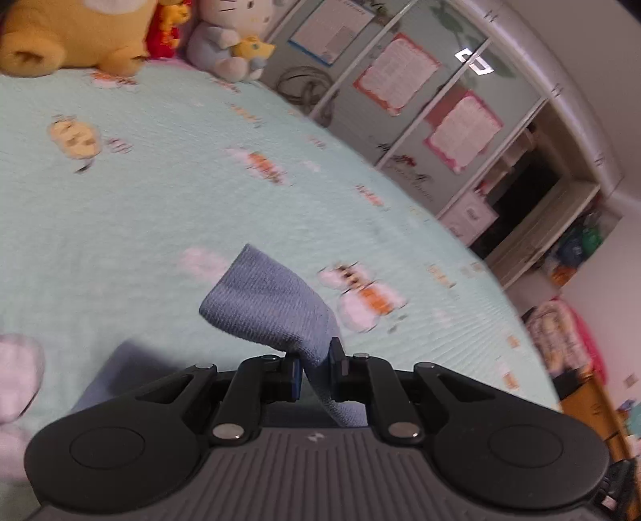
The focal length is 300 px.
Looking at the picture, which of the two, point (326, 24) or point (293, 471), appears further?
point (326, 24)

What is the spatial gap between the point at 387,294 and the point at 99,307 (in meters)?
0.43

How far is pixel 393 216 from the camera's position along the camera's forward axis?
3.105 ft

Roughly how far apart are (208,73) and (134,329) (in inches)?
46.56

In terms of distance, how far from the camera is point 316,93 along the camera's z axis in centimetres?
211.9

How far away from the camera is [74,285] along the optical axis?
0.17 metres

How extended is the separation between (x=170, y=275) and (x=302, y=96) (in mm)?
2388

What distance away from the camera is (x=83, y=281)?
0.18m

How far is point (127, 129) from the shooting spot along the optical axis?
34.8 centimetres

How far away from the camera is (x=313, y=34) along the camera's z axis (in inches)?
72.80

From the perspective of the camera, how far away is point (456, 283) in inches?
34.96

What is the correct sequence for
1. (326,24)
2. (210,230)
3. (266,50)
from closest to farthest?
(210,230), (266,50), (326,24)

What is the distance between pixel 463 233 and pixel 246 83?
2.21 m

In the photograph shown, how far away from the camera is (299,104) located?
2.19 metres

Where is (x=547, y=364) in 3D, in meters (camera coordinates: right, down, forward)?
(1.428, 0.571, 1.361)

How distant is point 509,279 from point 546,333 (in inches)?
45.82

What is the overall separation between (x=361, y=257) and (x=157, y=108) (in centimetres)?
49.5

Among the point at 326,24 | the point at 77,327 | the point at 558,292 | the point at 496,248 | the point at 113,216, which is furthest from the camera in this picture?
the point at 496,248

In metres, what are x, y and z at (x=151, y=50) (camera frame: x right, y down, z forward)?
(-0.551, -0.741, 0.674)

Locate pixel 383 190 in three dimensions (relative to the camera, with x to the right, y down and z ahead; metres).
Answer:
(0.277, -0.338, 1.177)

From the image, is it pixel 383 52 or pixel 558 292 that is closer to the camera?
pixel 383 52

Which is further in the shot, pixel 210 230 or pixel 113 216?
pixel 210 230

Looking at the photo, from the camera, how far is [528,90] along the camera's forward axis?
1730 mm
